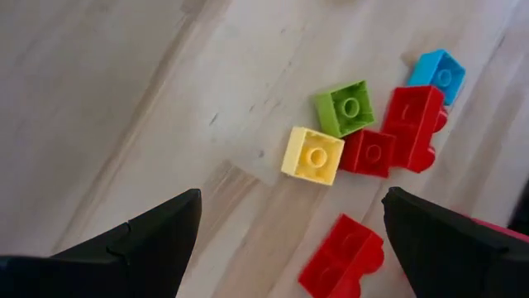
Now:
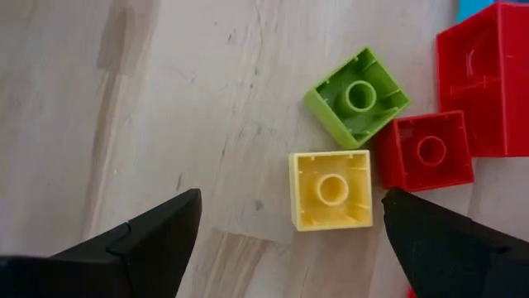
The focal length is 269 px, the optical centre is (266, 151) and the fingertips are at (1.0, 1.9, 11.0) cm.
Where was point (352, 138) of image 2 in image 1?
[338, 131]
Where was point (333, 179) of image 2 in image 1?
[320, 151]
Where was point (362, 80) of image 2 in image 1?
[355, 98]
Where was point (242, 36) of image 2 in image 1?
[290, 34]
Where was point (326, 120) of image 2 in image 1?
[325, 113]
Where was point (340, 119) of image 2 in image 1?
[335, 117]
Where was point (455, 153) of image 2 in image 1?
[384, 159]
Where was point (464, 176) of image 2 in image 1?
[383, 173]
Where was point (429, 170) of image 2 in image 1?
[368, 164]
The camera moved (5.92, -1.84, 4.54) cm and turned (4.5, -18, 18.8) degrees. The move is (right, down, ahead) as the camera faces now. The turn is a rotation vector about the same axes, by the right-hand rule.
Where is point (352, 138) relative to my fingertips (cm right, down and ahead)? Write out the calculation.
Match in image 1: (338, 131)
Lens distortion: small
Without the rotation = (338, 131) rotated by (-4.5, 18, -18.8) degrees = (429, 110)
Disparity in x = 429 - 352 = 77 px
Pixels from centre = 429 - 266 = 163 px
Depth = (focal length × move right - pixels from centre × move ahead) / disparity = (269 × 5.92 - 163 × 4.54) / 77 = (1592.48 - 740.02) / 77 = 852.46 / 77 = 11.1 cm
Right of the camera = (x - centre x) × depth / focal length = (352 - 266) × 11.1 / 269 = 3.5 cm
Down from the camera = (y - centre y) × depth / focal length = (138 - 151) × 11.1 / 269 = -0.5 cm
Offset = (right, down, depth) - fingertips = (3.5, -0.5, 11.1) - (1.0, 1.9, 11.0) = (2.5, -2.4, 0.1) cm
Is that point where the fingertips would close? no
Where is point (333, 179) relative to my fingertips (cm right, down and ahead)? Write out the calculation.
Match in image 1: (320, 151)
Lens distortion: small
Without the rotation = (320, 151) rotated by (-4.5, 18, -18.8) degrees = (416, 139)
Disparity in x = 416 - 333 = 83 px
Pixels from centre = 416 - 266 = 150 px
Depth = (focal length × move right - pixels from centre × move ahead) / disparity = (269 × 5.92 - 150 × 4.54) / 83 = (1592.48 - 681) / 83 = 911.48 / 83 = 11.0 cm
Right of the camera = (x - centre x) × depth / focal length = (333 - 266) × 11.0 / 269 = 2.7 cm
Down from the camera = (y - centre y) × depth / focal length = (179 - 151) × 11.0 / 269 = 1.1 cm
Offset = (right, down, depth) - fingertips = (2.7, 1.1, 11.0) - (1.0, 1.9, 11.0) = (1.7, -0.8, 0.0) cm
Is that point where the fingertips would close? yes
